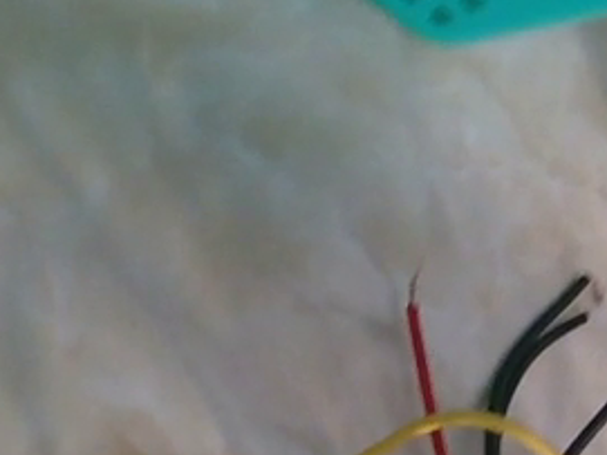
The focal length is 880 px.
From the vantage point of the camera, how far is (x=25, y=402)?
0.170 meters

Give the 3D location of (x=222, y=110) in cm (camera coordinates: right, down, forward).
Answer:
(-1.9, -2.7, 21.2)

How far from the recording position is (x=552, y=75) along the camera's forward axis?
0.283 m

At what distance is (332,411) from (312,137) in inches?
2.69

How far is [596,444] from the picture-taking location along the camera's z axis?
246 mm

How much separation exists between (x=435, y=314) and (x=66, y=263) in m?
0.096

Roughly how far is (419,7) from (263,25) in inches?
1.63

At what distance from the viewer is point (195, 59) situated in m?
0.212

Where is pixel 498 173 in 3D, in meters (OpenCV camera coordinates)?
(0.057, -0.016, 0.257)

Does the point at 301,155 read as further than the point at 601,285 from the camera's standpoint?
No

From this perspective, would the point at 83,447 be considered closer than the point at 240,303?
Yes

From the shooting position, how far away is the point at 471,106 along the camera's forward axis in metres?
0.258

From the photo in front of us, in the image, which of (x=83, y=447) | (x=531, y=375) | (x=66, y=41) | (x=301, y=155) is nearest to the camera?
(x=83, y=447)

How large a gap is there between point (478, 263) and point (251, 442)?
87mm

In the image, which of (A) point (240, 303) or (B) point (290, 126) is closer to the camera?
(A) point (240, 303)

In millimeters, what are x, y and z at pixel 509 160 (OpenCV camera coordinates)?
(62, -20, 261)

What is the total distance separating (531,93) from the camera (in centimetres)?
27.5

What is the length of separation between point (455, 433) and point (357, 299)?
44mm

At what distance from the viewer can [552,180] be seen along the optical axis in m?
0.268

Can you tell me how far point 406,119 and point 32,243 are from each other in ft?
0.356

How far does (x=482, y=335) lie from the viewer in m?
0.235

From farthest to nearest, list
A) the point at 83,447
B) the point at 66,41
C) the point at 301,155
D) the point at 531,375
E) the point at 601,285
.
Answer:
the point at 601,285
the point at 531,375
the point at 301,155
the point at 66,41
the point at 83,447

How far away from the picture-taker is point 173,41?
8.30 inches
